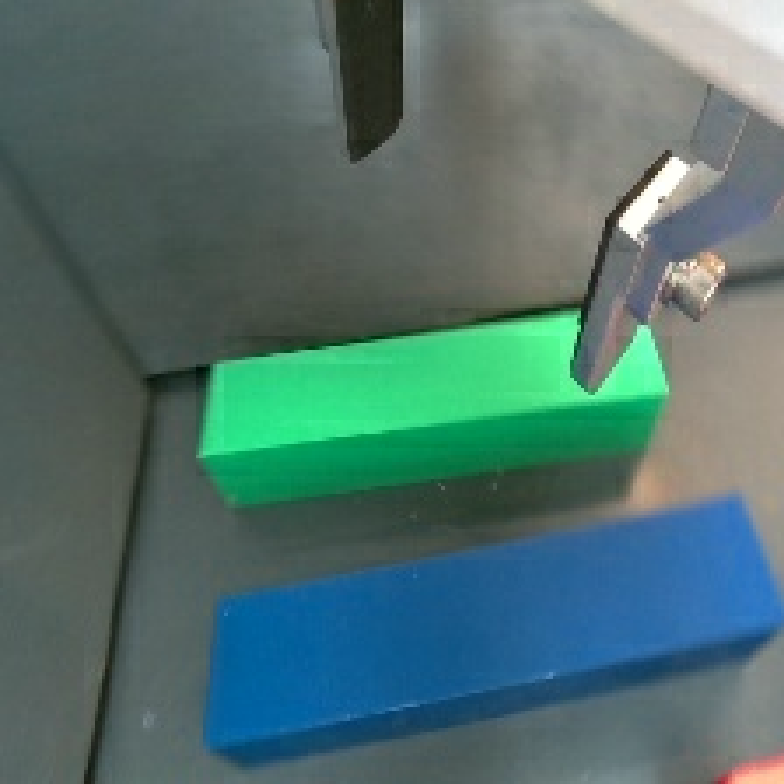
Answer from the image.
i need the depth for the green bar at (491, 397)
(A) 12 cm
(B) 23 cm
B
Compute the real length of the green bar at (491, 397).
(A) 33 cm
(B) 20 cm
B
